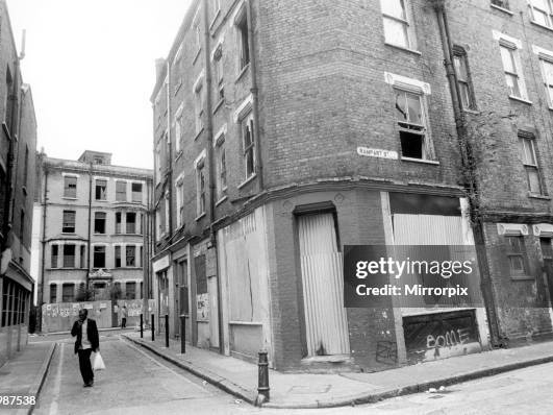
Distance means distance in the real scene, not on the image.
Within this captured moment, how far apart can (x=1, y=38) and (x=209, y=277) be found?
919 centimetres

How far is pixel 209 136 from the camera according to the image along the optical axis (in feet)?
51.5

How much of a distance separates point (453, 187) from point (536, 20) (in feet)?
31.8

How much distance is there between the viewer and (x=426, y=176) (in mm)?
11538

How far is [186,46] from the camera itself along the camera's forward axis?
19720 millimetres

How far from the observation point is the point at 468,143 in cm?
1253

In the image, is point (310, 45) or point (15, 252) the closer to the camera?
point (310, 45)

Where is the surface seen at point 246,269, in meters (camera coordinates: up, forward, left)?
(-1.71, 12.14, 0.83)

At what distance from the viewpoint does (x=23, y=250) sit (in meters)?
19.2

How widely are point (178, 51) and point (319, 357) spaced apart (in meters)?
16.5

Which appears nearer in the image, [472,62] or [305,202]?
[305,202]

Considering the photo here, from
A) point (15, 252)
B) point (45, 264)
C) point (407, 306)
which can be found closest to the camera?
point (407, 306)

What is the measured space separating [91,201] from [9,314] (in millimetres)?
30491

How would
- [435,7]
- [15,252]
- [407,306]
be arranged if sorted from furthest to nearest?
[15,252]
[435,7]
[407,306]

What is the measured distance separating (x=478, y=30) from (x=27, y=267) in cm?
2213

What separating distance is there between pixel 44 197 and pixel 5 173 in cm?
3217

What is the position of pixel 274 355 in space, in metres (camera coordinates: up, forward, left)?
(-3.41, 10.18, 0.05)

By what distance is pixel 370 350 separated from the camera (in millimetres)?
9301

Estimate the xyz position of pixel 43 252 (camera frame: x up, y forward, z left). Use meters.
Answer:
(-4.17, 41.03, 21.48)

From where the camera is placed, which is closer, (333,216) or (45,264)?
(333,216)

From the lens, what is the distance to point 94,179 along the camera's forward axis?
44.9 meters

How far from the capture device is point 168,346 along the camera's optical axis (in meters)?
16.3

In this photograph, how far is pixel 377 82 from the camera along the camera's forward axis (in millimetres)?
11357
